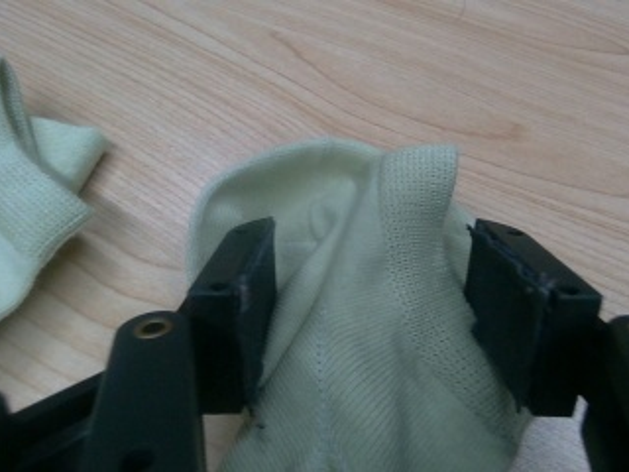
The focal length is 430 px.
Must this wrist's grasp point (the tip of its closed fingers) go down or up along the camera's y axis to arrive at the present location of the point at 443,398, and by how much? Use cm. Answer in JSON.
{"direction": "down", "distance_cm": 2.5}

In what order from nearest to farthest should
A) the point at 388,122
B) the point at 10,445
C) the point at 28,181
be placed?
the point at 10,445 → the point at 28,181 → the point at 388,122

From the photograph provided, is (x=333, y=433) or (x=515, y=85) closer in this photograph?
(x=333, y=433)

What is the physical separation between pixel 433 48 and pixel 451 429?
136 mm

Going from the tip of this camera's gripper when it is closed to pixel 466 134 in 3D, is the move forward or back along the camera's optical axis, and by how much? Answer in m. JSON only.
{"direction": "forward", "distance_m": 0.026}

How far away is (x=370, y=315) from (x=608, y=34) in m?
0.161

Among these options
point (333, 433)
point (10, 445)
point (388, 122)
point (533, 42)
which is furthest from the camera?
point (533, 42)

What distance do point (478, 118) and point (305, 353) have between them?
10.1 centimetres

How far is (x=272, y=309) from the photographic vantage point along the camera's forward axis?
3.59 inches

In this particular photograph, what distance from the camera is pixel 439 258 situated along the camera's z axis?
0.095 metres

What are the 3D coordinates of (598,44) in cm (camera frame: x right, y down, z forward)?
(11.0, -7.4, 16.1)

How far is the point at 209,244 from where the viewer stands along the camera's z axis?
4.06 inches

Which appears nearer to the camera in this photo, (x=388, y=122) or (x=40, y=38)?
(x=388, y=122)

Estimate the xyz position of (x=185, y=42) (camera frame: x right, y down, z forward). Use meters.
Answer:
(-0.048, -0.073, 0.162)

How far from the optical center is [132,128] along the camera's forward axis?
5.50 inches

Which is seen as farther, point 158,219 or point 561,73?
point 561,73

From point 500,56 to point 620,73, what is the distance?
1.73 inches

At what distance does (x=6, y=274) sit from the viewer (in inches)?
3.86

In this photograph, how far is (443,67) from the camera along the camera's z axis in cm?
15.4

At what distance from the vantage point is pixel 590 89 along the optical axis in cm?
14.8

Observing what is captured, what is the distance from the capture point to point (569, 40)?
0.162m

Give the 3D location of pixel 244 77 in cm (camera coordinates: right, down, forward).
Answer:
(-2.4, -5.6, 15.2)

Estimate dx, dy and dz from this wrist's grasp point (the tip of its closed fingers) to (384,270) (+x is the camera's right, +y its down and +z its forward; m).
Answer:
(0.002, 0.001, -0.020)

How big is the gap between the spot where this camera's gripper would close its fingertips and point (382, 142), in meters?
0.045

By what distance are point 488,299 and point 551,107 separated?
0.095m

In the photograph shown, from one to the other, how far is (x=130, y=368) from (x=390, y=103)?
119 mm

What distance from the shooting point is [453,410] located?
0.080 meters
